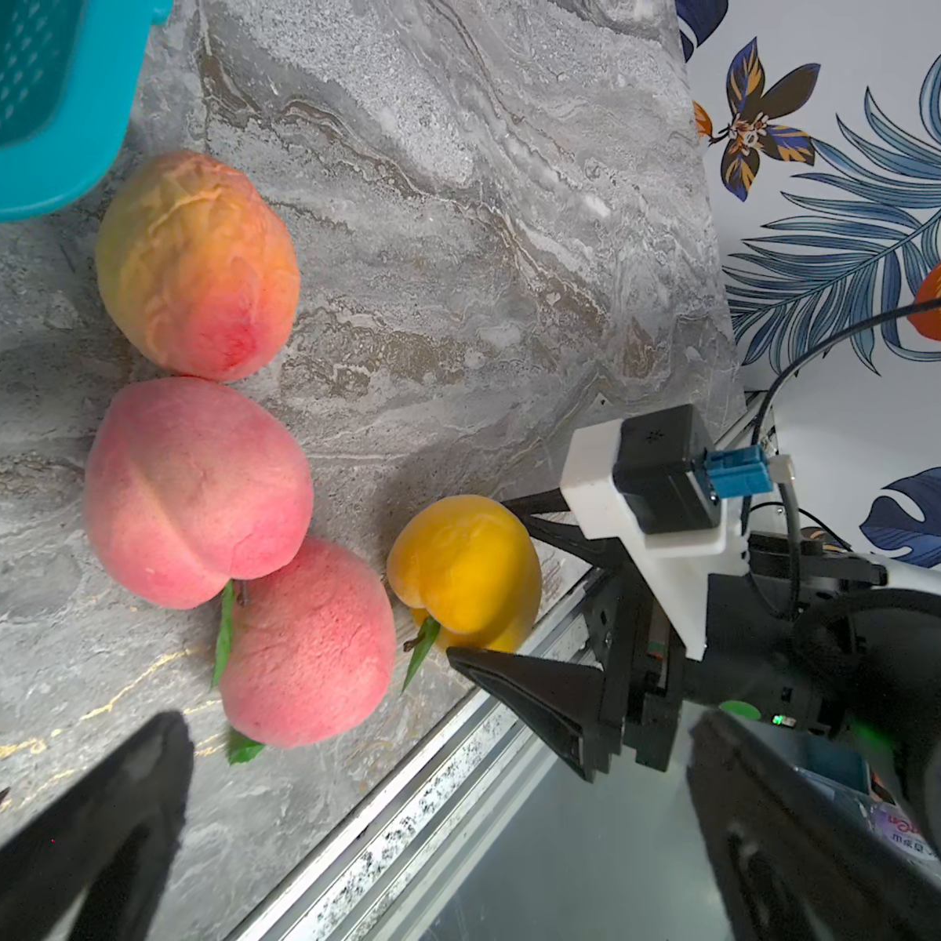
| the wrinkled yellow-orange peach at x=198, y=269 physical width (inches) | 2.5 |
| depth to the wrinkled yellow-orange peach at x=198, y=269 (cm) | 16.8 |
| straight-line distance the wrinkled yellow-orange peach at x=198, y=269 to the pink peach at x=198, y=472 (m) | 0.061 |
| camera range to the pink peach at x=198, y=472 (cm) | 16.3 |
